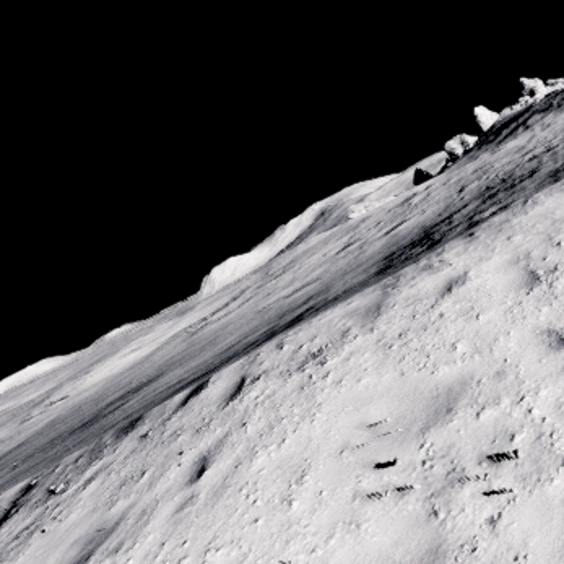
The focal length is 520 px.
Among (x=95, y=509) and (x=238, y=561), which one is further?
(x=95, y=509)

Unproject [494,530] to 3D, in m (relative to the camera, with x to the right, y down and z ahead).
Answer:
(1.54, 1.77, 3.64)

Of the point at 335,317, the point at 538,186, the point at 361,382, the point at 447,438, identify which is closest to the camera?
the point at 447,438

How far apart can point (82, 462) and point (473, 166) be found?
2078 centimetres

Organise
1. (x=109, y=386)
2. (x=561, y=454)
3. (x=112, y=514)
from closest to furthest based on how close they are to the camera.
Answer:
(x=561, y=454) < (x=112, y=514) < (x=109, y=386)

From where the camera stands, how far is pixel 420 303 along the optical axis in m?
6.94

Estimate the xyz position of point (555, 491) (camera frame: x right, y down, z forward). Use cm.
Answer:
(199, 152, 361)

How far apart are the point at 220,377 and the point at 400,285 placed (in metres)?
3.03

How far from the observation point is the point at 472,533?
372 cm

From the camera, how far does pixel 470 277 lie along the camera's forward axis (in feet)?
22.7

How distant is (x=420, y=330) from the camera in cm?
635

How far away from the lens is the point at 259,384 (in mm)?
7069

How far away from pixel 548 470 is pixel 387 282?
4781 millimetres

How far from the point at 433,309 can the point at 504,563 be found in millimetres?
3612

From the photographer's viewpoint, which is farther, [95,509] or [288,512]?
[95,509]

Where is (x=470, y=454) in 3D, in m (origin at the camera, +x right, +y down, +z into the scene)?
(1.62, 1.46, 4.33)

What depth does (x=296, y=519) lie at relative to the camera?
15.4 ft

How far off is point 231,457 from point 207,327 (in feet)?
52.7

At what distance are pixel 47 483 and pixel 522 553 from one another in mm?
7299

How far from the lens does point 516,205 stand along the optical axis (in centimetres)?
948

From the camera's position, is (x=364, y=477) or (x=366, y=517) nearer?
(x=366, y=517)

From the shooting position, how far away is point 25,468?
467 inches

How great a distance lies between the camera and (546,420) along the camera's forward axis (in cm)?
422
